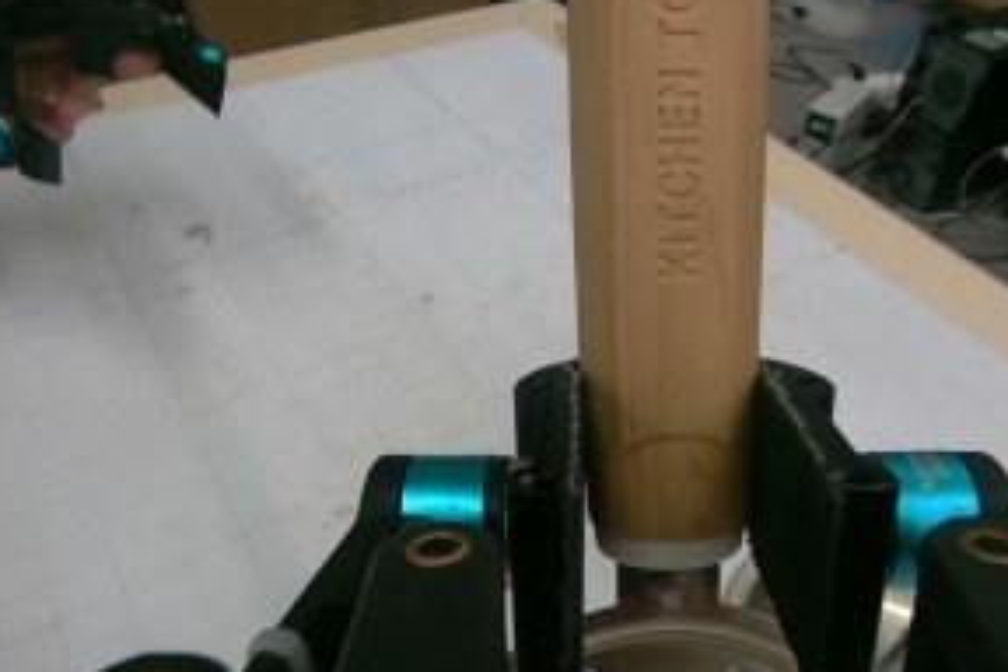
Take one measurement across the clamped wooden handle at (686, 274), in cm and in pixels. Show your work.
Physical size ≈ 2.3 cm
Edge pixels: (575, 274), (761, 274)
Size in the image = 761 - 575 = 186 px
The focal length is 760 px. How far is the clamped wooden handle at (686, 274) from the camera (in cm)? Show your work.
Depth = focal length * physical size / size in the image = 760 * 2.3 / 186 = 9.4 cm
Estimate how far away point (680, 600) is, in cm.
9.7
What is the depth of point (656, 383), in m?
0.096
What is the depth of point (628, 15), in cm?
8.6
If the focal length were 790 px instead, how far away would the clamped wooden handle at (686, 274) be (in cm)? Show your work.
Depth = focal length * physical size / size in the image = 790 * 2.3 / 186 = 9.8 cm
